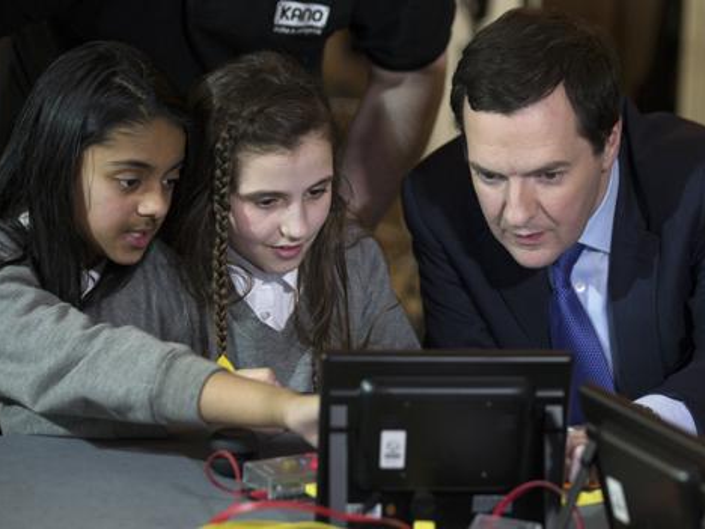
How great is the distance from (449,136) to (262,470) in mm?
2522

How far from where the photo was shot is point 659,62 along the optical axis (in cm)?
530

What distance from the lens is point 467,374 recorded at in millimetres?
1801

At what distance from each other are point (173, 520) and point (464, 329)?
0.91 metres

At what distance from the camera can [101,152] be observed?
240cm

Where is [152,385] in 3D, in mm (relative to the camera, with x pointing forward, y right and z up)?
(2084, -264, -159)

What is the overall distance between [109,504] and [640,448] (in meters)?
0.71

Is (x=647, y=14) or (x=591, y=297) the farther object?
(x=647, y=14)

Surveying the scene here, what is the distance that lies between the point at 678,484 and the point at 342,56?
335cm

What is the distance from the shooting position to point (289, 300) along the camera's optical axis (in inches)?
103

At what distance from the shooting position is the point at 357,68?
188 inches

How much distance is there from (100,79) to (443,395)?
92 centimetres

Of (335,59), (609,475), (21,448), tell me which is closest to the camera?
(609,475)

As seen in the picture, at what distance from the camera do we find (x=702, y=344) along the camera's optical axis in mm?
2509

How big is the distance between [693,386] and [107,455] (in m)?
0.87

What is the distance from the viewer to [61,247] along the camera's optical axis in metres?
2.37

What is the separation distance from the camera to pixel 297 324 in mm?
2606

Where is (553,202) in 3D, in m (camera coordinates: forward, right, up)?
(2.47, 0.32, 0.10)

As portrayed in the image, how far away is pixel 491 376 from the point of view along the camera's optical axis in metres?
1.81

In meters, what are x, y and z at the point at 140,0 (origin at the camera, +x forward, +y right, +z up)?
(2.79, -0.37, 0.47)

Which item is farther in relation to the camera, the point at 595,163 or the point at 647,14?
the point at 647,14

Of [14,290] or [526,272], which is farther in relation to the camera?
[526,272]

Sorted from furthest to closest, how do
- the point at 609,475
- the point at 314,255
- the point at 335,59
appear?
the point at 335,59 > the point at 314,255 > the point at 609,475
